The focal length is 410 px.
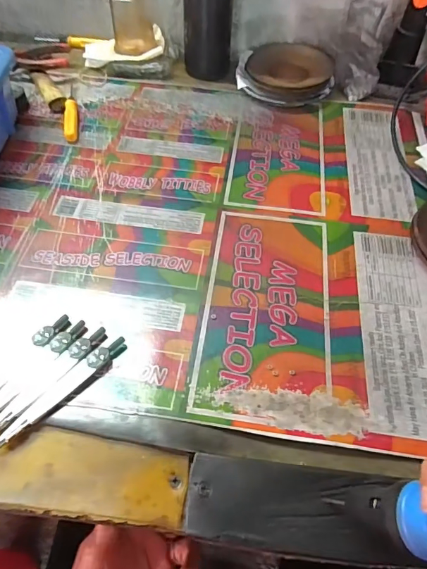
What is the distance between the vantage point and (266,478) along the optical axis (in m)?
0.272

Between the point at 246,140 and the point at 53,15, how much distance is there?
1.200 ft

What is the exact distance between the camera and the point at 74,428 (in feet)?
0.967

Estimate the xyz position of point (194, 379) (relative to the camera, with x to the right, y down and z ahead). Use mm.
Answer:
(-15, 74, 320)

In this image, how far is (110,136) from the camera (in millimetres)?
505

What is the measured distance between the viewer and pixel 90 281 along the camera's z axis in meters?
0.373

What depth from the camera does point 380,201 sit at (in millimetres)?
453

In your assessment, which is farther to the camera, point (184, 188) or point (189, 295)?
point (184, 188)

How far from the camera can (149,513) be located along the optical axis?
26.9 cm

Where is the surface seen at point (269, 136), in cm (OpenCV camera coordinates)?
(7.1, -18.7, 51.7)

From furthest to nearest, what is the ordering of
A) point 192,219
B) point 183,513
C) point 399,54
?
point 399,54
point 192,219
point 183,513

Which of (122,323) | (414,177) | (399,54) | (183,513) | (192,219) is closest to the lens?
(183,513)

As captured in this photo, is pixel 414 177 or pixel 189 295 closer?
pixel 189 295

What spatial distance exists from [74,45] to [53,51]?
0.164ft

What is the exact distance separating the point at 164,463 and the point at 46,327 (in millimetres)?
143

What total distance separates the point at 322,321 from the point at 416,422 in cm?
10.4

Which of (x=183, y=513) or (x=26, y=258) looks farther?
(x=26, y=258)

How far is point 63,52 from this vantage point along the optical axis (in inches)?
23.10

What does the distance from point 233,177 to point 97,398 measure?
0.284 meters

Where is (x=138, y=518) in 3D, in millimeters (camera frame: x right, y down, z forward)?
(-49, 153, 267)

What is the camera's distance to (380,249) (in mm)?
409

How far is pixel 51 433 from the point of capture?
0.293 metres

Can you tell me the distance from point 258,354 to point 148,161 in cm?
26.9
